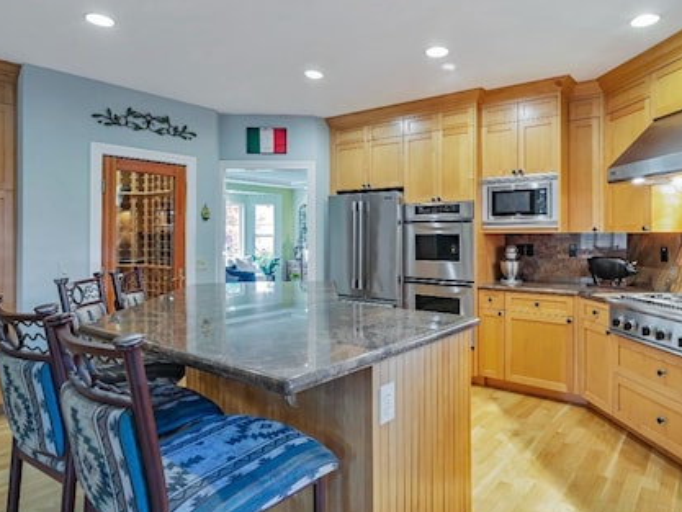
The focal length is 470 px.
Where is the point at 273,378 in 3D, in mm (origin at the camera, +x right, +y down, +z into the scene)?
(-148, 282, 1144)

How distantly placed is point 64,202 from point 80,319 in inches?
74.7

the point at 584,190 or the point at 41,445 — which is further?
the point at 584,190

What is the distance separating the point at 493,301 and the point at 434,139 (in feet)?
5.10

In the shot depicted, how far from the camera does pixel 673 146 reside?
239cm

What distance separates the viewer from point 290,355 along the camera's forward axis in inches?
53.1

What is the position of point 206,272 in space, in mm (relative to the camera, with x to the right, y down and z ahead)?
(-1271, 146, 4835)

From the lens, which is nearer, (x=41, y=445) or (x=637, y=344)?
(x=41, y=445)

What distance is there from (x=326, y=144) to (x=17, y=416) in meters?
3.82

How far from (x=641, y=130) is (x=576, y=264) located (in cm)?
129

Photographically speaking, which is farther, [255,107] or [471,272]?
[255,107]

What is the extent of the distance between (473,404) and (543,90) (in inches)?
101

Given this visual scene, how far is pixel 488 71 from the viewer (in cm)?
336

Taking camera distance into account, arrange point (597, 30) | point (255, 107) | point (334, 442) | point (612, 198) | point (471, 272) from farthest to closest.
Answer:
point (255, 107)
point (471, 272)
point (612, 198)
point (597, 30)
point (334, 442)

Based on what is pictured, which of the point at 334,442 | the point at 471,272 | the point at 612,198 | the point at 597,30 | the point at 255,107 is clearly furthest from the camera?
the point at 255,107

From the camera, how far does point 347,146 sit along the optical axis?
16.0ft

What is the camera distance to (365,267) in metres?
4.59

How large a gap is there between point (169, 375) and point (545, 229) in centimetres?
287

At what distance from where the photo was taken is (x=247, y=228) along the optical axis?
1112 cm

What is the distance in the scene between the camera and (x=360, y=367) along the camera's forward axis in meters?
1.29

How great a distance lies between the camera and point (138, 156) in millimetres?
4325

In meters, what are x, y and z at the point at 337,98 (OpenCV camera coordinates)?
(-0.01, -1.43, 4.24)

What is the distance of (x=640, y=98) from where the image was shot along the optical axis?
2.95 meters
